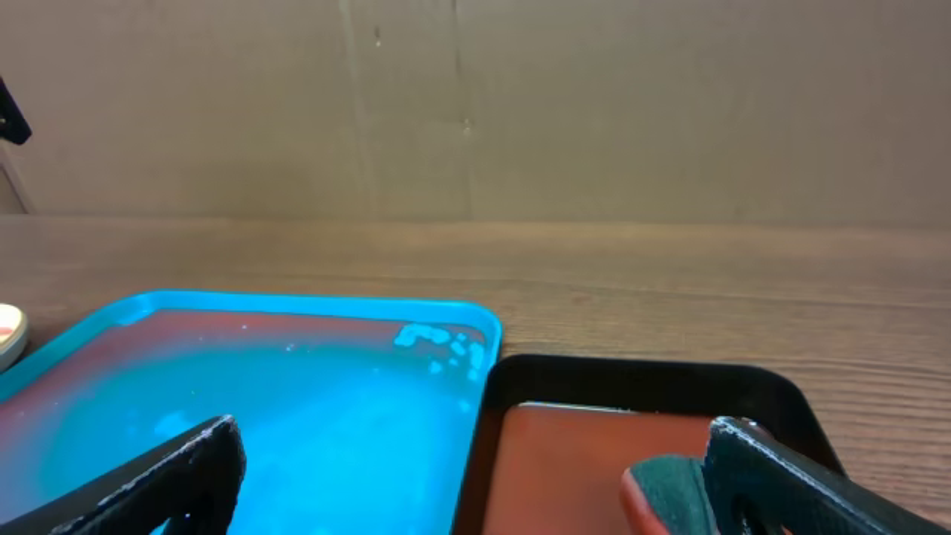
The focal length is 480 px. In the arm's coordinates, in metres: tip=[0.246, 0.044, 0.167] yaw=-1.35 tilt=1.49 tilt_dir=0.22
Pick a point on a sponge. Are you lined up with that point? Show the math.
Sponge: pixel (663, 491)
Going straight down, the gripper lands: below the image
Gap right in the image ≈ 0.086 m
Gap up in the image ≈ 0.092 m
Image right, in the arm's axes = (cos(yaw), sin(yaw)) = (cos(-1.35), sin(-1.35)) = (0.219, -0.976)
Image up, in the arm's axes = (-sin(yaw), cos(yaw)) = (0.976, 0.219)
Move = gap right · image right + gap up · image up = 0.086 · (0.219, -0.976) + 0.092 · (0.976, 0.219) = (0.109, -0.064) m
Goal = tip + move = (0.246, 0.044) + (0.109, -0.064) = (0.355, -0.020) m
Distance to move = √(0.109² + (-0.064)²) = 0.126 m
Lined up (within 0.02 m)? 0.126 ≥ 0.02, so no
